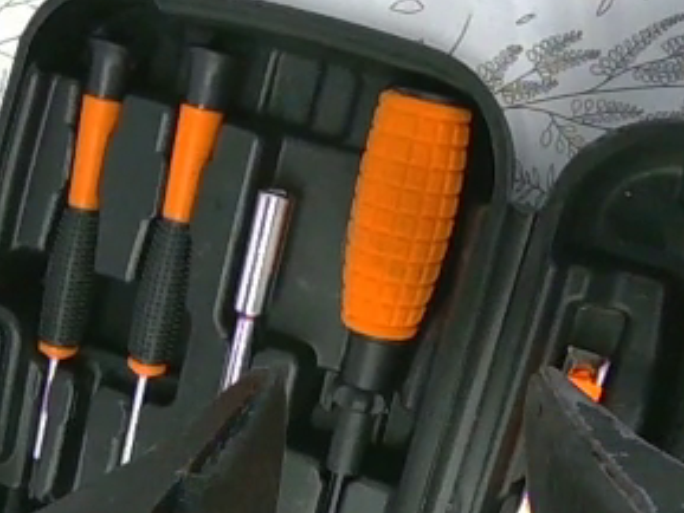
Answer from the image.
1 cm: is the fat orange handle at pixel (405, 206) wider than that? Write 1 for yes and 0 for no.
1
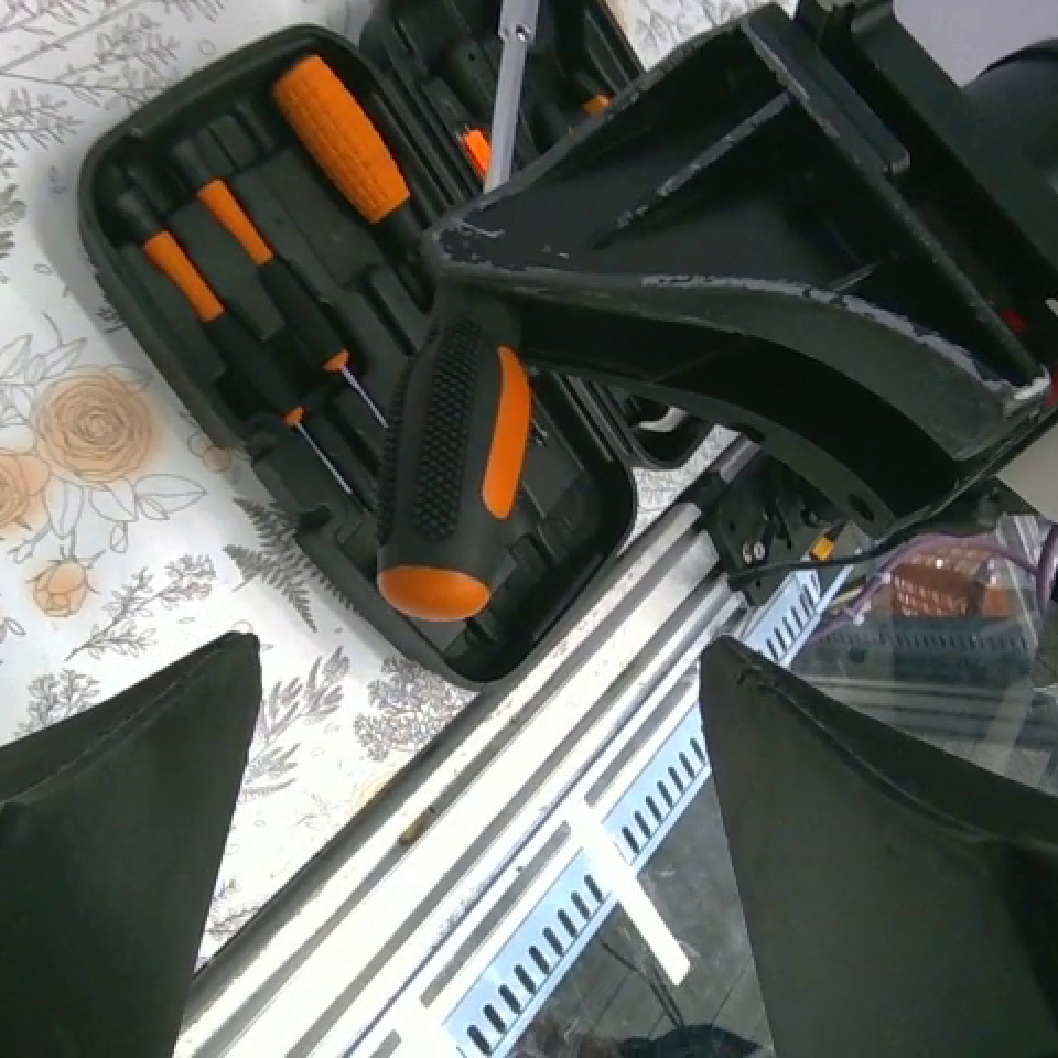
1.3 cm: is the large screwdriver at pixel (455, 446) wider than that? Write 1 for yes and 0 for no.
1
